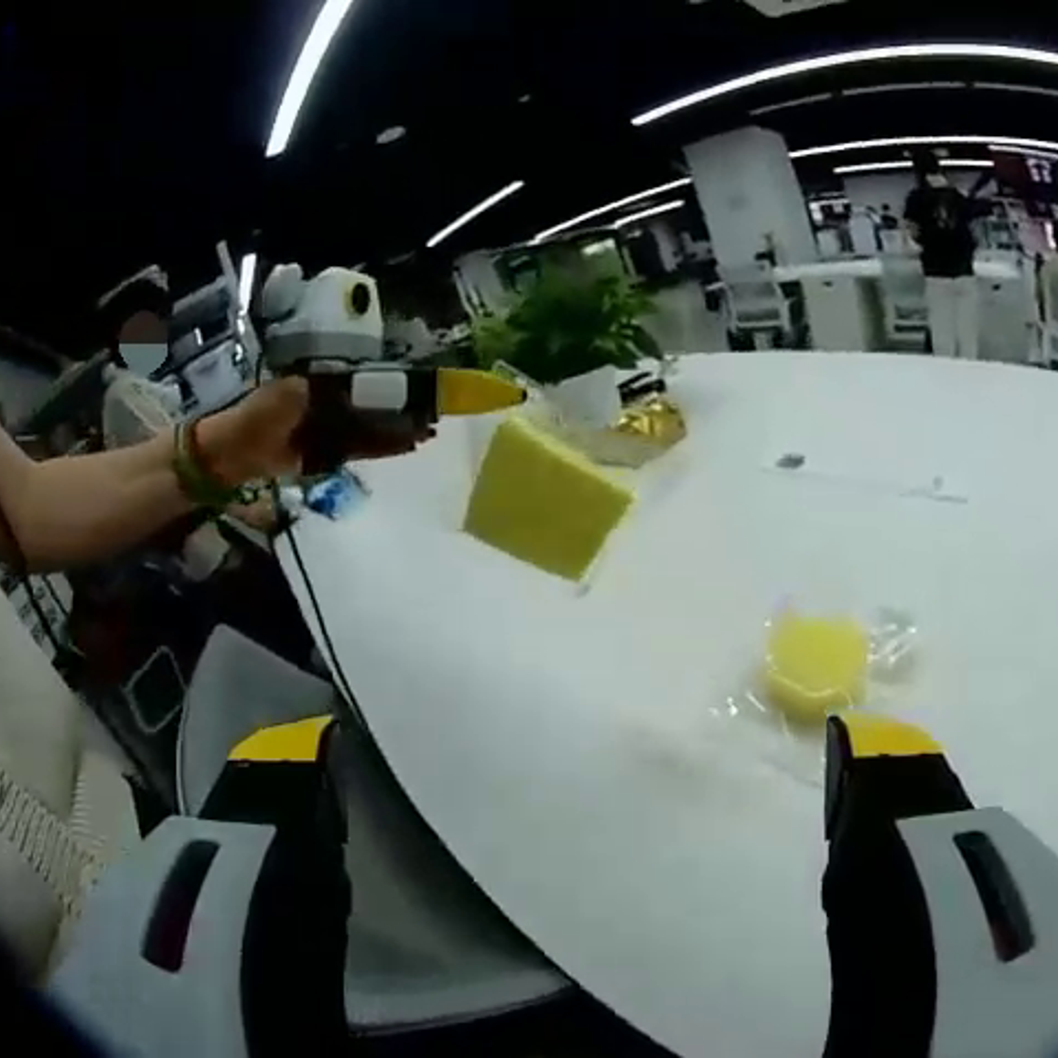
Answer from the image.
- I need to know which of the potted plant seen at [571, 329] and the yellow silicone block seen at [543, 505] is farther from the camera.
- the potted plant
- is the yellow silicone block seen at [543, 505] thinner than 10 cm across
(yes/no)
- yes
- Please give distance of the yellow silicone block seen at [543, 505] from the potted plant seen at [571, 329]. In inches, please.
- about 24.9 in
